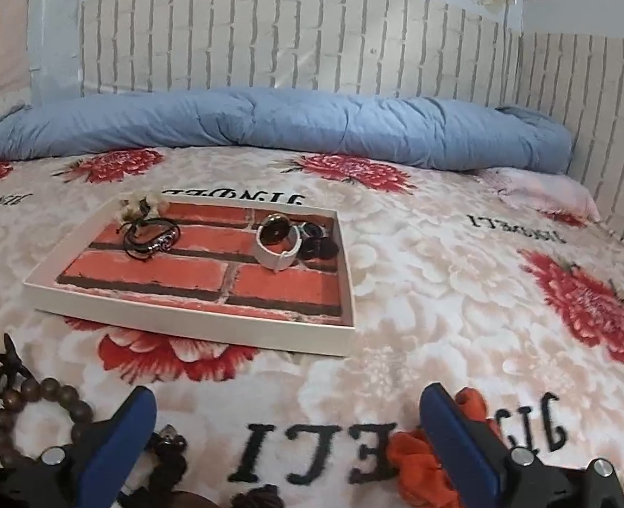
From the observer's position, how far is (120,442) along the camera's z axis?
7.1cm

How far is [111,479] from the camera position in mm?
61

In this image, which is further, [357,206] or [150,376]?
[357,206]

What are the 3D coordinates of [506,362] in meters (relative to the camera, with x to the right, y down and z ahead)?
(0.196, 0.101, 0.280)

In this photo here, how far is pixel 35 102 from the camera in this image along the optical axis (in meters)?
0.964

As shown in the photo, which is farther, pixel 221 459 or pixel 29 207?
pixel 29 207

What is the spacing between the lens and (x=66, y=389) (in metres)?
0.184

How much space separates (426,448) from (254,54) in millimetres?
1296

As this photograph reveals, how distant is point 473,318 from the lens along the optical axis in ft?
1.091

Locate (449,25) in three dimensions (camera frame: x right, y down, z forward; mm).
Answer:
(563, -926, 1032)

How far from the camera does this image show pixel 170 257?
0.370 m

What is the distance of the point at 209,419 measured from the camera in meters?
0.207

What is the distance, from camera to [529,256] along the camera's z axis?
0.496 m

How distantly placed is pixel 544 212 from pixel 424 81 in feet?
2.375

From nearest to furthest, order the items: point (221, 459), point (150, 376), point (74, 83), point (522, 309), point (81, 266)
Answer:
point (221, 459)
point (150, 376)
point (81, 266)
point (522, 309)
point (74, 83)

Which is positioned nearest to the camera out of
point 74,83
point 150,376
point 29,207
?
point 150,376

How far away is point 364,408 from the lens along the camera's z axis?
0.232 metres

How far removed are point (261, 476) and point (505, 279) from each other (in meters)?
0.406

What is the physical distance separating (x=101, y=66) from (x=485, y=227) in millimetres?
1454

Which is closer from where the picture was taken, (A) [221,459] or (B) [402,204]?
(A) [221,459]

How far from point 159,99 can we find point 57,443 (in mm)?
941

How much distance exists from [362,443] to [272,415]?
0.221ft

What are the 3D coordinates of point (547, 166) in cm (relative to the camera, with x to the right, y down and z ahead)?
(71.4, -28.4, 80.9)
